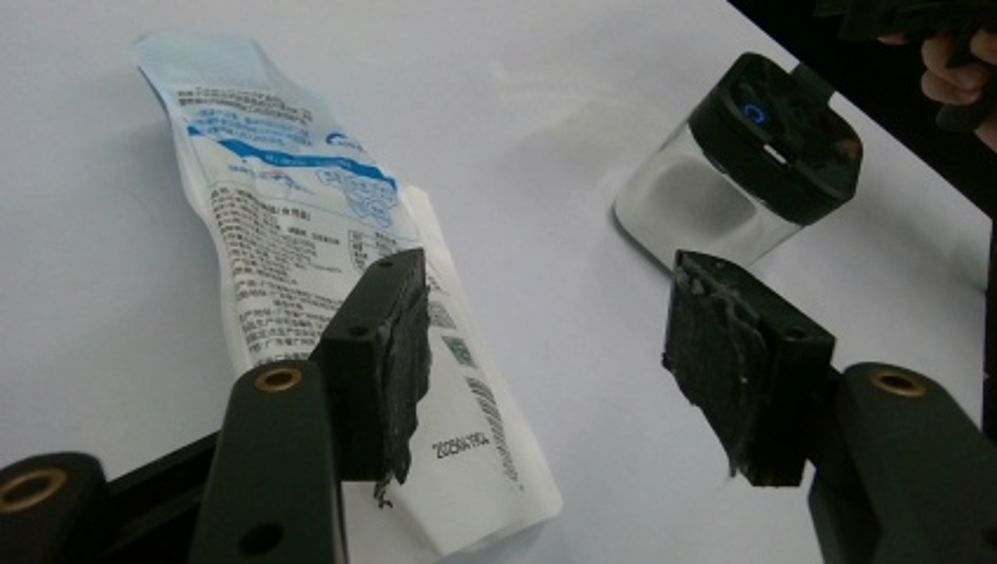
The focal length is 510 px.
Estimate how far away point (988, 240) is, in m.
0.468
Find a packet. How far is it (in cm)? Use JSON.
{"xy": [306, 215], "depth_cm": 17.0}
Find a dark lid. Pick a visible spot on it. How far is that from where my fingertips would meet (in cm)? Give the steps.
Where the fingertips would meet: at (544, 311), depth ≈ 11.2 cm
Dark lid: at (774, 137), depth ≈ 21.4 cm
Ahead = object depth − fingertip depth = 21.4 − 11.2 = 10.2 cm
Right of the fingertips ≈ 10.7 cm
Down from the fingertips ≈ -6.8 cm
Straight-line distance = √(ahead² + right² + down²) = √(10.2² + 10.7² + (-6.8)²) = 16.3 cm
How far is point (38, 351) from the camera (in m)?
0.146
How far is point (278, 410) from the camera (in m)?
0.063
